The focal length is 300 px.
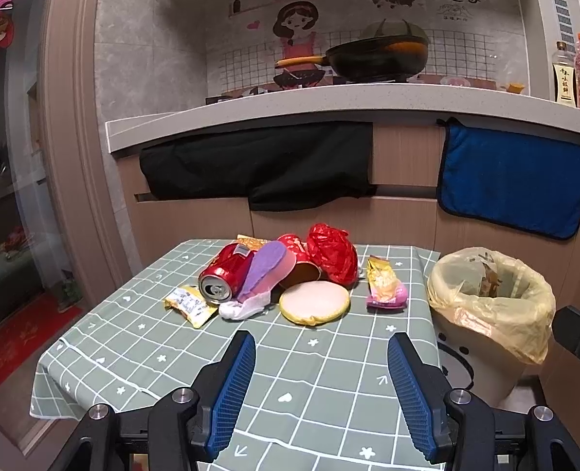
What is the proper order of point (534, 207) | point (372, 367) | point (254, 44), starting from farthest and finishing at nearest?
point (254, 44)
point (534, 207)
point (372, 367)

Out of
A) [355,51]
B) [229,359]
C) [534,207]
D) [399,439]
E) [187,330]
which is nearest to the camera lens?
[229,359]

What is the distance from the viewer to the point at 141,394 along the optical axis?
294 mm

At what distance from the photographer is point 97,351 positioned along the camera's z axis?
1.198ft

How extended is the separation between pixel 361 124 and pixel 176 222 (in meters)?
0.587

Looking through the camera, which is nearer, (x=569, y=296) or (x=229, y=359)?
(x=229, y=359)

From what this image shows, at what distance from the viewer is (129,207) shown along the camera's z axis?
0.916m

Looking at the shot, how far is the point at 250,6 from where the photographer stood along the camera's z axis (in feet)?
3.411

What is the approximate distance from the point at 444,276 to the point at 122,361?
51.4 cm

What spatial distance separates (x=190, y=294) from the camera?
1.522ft

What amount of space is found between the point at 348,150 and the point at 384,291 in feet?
0.971

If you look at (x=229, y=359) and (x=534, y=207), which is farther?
(x=534, y=207)

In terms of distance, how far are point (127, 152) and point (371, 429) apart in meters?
0.960

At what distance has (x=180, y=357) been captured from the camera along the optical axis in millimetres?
358

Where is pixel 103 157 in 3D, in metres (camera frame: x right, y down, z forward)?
(-0.604, -0.260, 0.807)

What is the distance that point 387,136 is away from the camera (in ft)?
1.837

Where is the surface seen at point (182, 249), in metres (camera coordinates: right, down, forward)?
(-0.275, 0.032, 0.729)

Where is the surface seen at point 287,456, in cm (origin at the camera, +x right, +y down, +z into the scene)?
(-0.7, 19.9, 21.8)

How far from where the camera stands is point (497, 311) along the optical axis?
1.075 feet

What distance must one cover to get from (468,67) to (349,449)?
1.198 m

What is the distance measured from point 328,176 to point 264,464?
0.513 m

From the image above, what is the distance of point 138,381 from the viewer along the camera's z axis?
0.314 metres

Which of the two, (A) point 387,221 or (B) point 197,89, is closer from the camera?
(A) point 387,221
